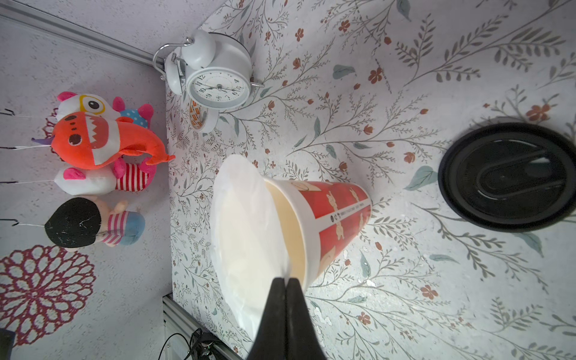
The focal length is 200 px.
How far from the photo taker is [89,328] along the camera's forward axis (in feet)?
1.819

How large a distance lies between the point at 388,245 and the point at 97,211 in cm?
62.7

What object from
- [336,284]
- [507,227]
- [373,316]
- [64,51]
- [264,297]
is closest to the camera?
[264,297]

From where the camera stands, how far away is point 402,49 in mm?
228

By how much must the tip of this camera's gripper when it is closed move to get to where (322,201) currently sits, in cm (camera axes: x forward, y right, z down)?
(5.4, 2.7, -3.3)

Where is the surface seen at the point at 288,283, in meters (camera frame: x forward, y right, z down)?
(0.089, 0.001, 0.044)

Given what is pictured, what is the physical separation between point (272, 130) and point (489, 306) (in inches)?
13.12

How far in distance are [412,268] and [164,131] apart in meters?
0.759

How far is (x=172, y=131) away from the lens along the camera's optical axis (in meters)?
0.604

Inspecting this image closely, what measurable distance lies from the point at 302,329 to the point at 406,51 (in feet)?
0.895

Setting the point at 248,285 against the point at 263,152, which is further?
the point at 263,152

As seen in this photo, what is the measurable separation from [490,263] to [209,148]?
0.494 meters

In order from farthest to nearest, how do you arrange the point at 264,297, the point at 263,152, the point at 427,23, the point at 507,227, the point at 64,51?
the point at 64,51
the point at 263,152
the point at 427,23
the point at 507,227
the point at 264,297

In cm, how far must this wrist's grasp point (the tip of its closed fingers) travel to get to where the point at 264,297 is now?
4.1

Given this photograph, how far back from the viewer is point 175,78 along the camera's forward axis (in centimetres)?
30.8

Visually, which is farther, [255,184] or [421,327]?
[421,327]

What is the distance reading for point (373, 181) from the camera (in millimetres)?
252

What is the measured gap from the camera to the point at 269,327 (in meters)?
0.066

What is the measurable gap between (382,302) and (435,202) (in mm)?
131

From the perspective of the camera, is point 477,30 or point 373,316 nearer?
point 477,30

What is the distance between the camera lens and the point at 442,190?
204 mm

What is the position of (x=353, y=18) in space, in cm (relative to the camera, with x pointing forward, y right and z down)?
(26.1, 8.8, -19.1)

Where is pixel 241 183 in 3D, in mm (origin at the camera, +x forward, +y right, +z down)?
(139, -31, 4)

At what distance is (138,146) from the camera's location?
0.495 meters

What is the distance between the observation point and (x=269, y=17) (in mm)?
351

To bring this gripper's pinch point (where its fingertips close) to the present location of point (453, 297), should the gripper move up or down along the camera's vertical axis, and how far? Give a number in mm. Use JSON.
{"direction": "down", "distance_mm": 66}

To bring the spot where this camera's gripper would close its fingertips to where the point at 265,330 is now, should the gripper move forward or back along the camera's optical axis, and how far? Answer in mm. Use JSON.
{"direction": "back", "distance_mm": 30}
